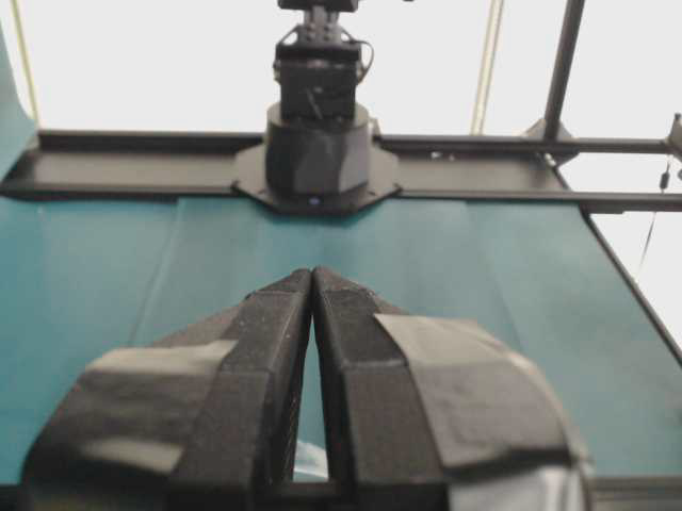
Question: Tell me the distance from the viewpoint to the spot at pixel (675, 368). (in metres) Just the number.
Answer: 0.565

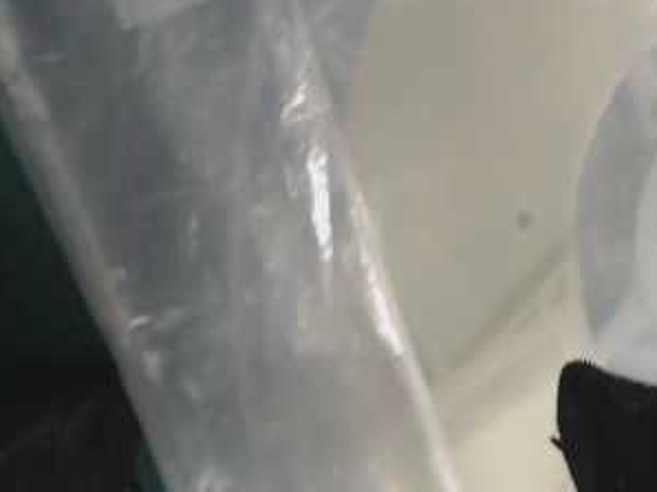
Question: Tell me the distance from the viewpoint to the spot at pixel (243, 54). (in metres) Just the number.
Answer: 0.167

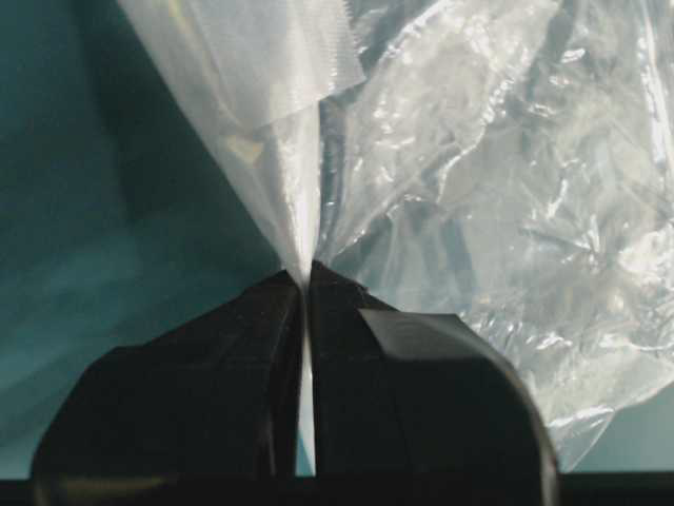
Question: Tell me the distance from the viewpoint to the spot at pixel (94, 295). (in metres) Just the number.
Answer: 0.144

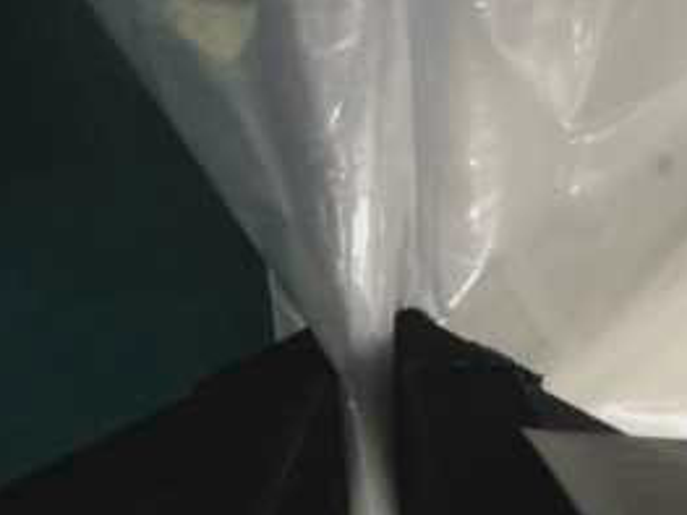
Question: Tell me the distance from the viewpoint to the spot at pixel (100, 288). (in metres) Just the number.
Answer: 0.156

